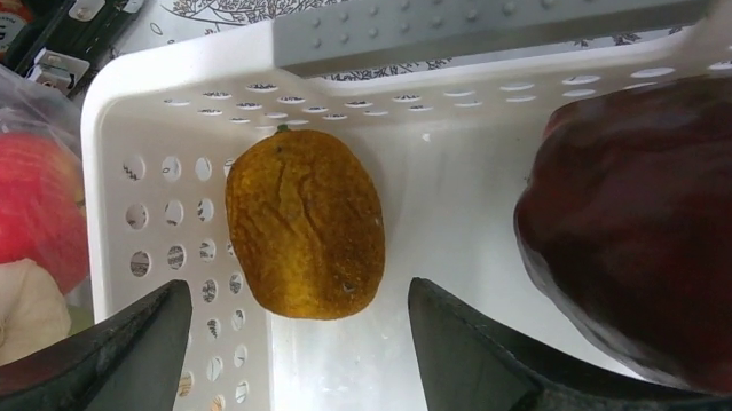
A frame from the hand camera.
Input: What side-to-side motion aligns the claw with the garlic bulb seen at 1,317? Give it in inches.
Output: left: 4.0 inches
